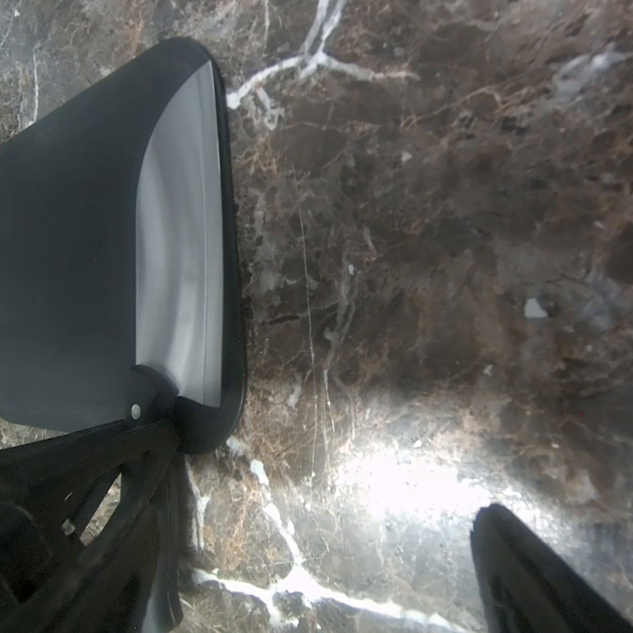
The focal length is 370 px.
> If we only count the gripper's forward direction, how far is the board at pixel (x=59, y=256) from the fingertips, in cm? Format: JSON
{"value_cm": 15}
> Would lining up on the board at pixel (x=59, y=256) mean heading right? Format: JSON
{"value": false}
